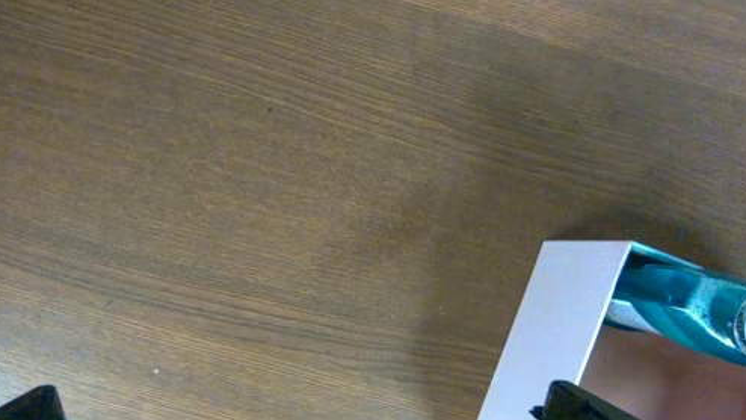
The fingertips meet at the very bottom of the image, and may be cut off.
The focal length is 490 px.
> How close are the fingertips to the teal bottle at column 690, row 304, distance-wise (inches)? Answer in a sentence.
The separation between the fingertips and the teal bottle at column 690, row 304 measures 9.0 inches.
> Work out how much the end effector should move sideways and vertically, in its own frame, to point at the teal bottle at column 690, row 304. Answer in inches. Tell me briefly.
Move 7.2 inches right and 2.3 inches down.
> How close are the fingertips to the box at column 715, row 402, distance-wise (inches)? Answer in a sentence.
Distance from the claw tips to the box at column 715, row 402 is estimated at 16.7 inches.
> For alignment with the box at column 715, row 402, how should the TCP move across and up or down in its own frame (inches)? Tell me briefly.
Shift 12.2 inches right and 8.0 inches down.
